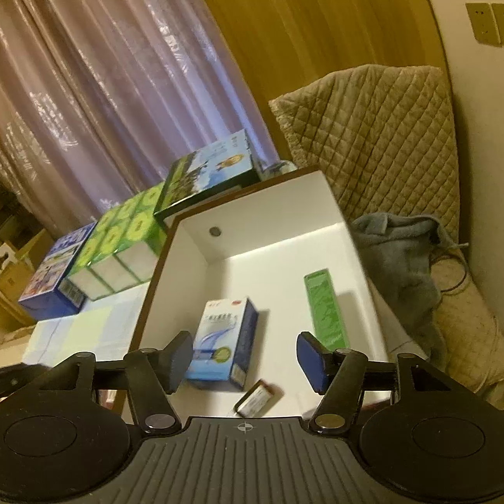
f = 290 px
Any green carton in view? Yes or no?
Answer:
Yes
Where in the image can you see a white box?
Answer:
(183, 271)
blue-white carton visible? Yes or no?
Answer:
Yes
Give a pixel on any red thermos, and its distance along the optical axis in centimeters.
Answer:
Red thermos not found
